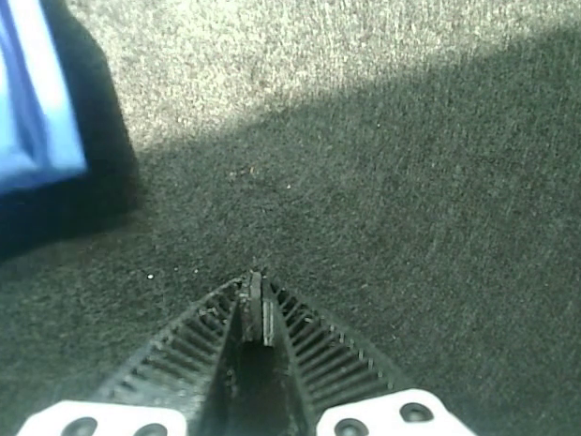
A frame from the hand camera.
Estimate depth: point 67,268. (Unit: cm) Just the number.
13.3
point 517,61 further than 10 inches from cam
no
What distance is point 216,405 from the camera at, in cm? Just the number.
9.1
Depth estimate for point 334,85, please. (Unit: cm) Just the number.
13.6
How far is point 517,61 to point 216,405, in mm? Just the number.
138
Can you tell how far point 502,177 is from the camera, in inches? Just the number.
5.6
